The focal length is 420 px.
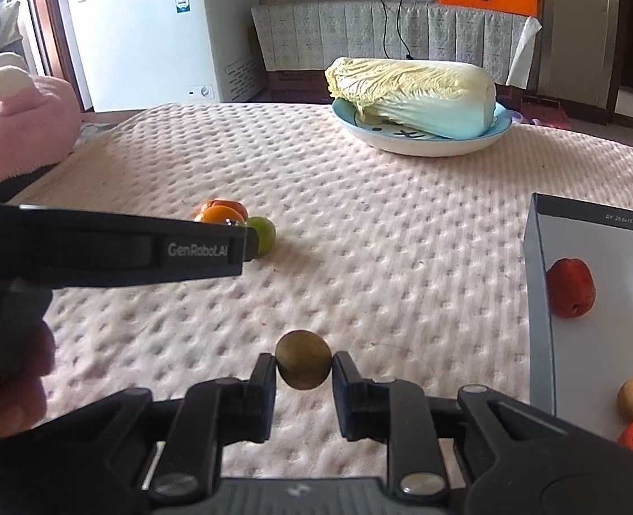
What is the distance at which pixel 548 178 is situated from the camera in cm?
36.7

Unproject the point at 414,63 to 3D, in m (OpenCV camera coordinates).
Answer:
(0.108, -0.208, 0.413)

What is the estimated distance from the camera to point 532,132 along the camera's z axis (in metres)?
0.452

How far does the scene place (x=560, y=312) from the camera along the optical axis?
0.222 meters

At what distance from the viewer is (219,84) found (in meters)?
1.704

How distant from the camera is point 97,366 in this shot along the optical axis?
0.225 meters

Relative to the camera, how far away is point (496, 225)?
31.1cm

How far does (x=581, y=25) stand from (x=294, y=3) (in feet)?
4.457

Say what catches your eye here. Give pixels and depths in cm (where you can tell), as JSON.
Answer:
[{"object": "small brown round fruit", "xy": [303, 360], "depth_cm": 12.9}, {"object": "red fruit", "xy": [570, 287], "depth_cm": 21.4}, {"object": "grey box", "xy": [539, 309]}, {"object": "pink plush", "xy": [28, 121], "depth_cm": 39.3}]

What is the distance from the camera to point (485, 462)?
6.7 centimetres

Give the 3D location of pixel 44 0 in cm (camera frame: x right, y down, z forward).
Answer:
(-139.9, -134.5, 154.3)

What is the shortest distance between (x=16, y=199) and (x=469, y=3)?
1.637 metres

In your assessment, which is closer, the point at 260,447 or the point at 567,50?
the point at 260,447

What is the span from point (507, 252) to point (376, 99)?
23.5cm

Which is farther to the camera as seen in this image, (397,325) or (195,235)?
(397,325)

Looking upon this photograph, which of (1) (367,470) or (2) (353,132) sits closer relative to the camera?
(1) (367,470)

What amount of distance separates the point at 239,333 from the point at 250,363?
24 millimetres

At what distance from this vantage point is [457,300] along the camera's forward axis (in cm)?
25.2
